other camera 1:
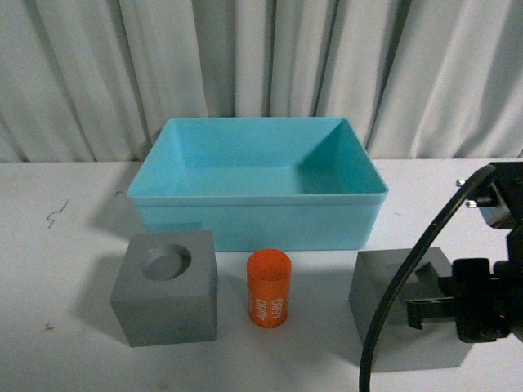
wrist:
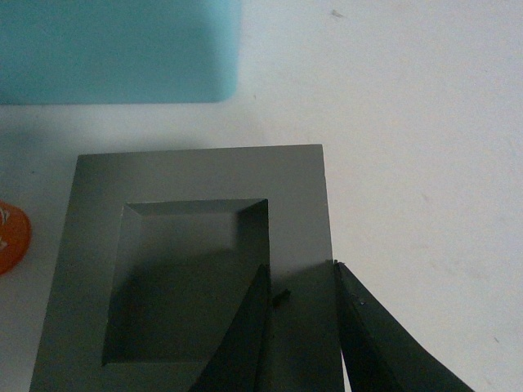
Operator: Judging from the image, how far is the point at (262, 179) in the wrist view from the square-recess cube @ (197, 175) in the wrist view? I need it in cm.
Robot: roughly 2.2cm
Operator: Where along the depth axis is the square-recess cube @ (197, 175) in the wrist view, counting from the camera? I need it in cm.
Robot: Close to 10.7cm.
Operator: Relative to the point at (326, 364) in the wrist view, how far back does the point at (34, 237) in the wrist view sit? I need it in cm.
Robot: The point at (34, 237) in the wrist view sits 11.7cm further back.
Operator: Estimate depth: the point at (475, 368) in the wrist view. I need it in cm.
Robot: I'd say 16.5cm.
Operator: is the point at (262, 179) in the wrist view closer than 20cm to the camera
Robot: Yes.
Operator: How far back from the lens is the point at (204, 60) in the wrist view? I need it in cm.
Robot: It's about 17.3cm away.
